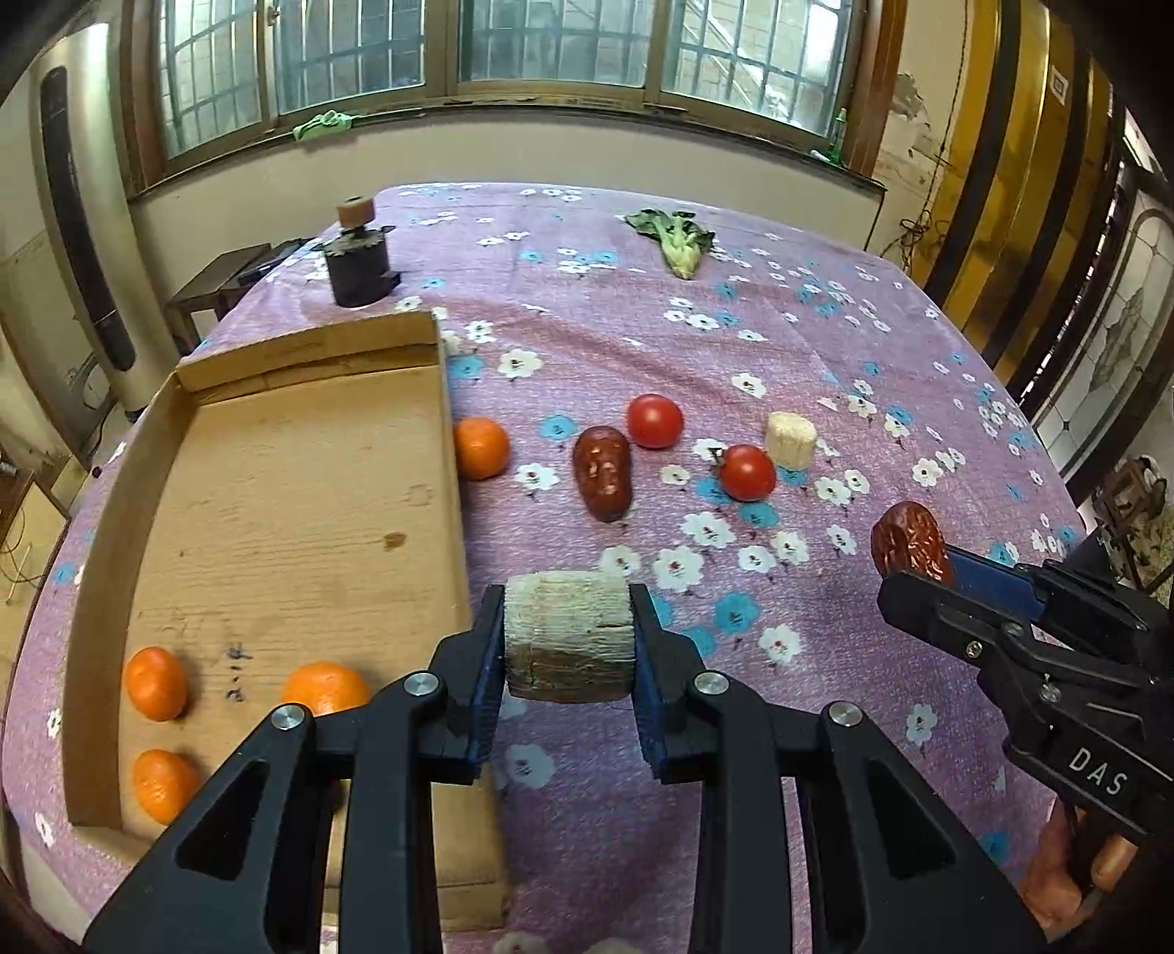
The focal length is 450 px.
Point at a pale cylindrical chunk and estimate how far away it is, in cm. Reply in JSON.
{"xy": [567, 633], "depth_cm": 9.7}
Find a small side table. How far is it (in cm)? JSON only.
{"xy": [221, 283], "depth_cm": 100.1}
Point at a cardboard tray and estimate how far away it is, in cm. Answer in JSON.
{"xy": [294, 470], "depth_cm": 22.2}
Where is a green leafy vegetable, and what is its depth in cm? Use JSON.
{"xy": [679, 235], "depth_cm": 43.1}
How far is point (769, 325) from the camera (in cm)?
36.1
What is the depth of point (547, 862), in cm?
12.0
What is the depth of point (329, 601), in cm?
17.7
